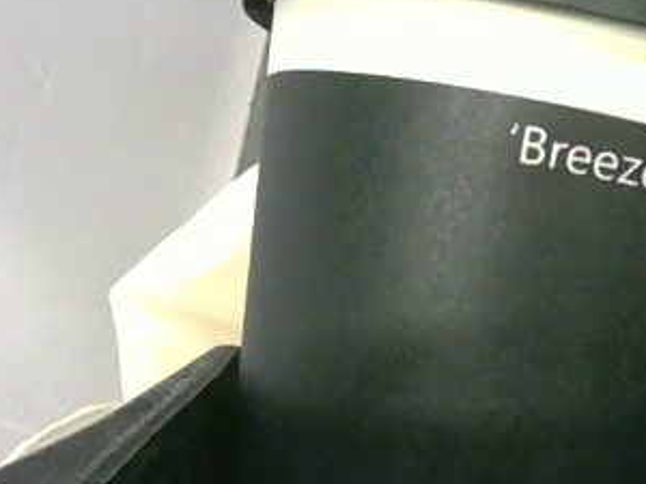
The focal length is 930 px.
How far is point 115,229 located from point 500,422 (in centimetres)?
76.3

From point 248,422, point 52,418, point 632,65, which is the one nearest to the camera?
point 632,65

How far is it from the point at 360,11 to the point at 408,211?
23 mm

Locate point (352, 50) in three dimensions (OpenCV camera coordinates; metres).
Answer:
(0.004, -0.021, 0.105)

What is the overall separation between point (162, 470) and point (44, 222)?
0.719m

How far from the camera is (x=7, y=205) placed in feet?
2.560

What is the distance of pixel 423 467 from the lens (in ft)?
0.339

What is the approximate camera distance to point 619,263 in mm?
97

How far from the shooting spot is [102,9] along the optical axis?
2.774 feet

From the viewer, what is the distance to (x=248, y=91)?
37.06 inches

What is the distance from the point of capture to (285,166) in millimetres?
116

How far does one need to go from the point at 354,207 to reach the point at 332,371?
1.9 centimetres

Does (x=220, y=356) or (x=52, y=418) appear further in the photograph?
(x=52, y=418)

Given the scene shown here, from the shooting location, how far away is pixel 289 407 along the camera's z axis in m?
0.114

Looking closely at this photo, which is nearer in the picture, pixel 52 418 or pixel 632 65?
pixel 632 65

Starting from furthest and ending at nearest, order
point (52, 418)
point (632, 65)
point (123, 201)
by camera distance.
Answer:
point (123, 201) → point (52, 418) → point (632, 65)

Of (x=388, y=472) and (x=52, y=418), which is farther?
(x=52, y=418)

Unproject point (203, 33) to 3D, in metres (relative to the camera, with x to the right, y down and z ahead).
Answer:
(-0.107, -0.196, 0.911)

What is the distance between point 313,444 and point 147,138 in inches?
30.64

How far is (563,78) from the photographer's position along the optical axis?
9.5 centimetres

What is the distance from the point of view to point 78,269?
0.815 metres

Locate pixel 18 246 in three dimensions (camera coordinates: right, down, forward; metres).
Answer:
(-0.231, 0.004, 0.782)
